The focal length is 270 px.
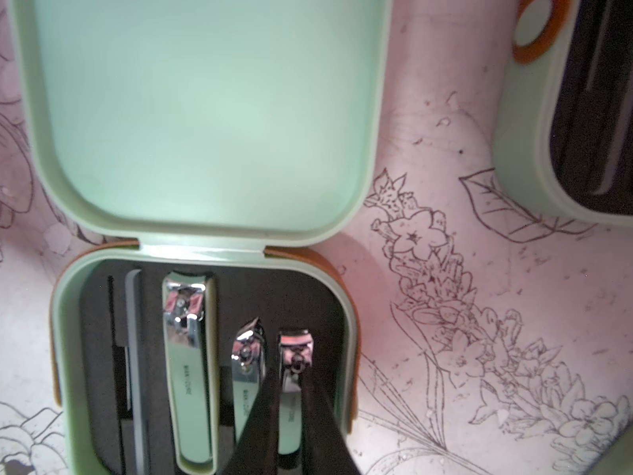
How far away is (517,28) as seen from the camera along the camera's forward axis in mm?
93

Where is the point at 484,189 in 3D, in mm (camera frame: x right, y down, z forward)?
(63, -17, 108)

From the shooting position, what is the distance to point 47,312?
0.105 metres

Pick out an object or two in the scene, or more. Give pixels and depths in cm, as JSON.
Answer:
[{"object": "thin file", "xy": [135, 349], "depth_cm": 9.6}, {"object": "small clipper", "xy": [296, 345], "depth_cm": 10.0}, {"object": "large clipper", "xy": [188, 370], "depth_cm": 9.4}, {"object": "slanted clipper", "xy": [245, 361], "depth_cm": 9.8}]

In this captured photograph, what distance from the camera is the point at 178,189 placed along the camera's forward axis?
86 mm

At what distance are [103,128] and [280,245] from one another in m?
0.069

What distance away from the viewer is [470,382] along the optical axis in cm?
12.3

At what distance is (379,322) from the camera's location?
0.375ft

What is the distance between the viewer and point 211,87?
0.081m

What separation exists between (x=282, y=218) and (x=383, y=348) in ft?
0.224

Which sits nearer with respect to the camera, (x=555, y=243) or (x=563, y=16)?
(x=563, y=16)

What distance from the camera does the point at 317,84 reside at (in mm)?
86

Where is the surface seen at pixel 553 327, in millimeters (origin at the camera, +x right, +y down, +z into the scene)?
(96, 34, 121)

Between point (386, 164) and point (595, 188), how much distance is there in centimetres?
6.4

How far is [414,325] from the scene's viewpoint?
0.116 metres

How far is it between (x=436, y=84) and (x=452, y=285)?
0.071 meters

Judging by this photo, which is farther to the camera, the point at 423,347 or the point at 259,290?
the point at 423,347
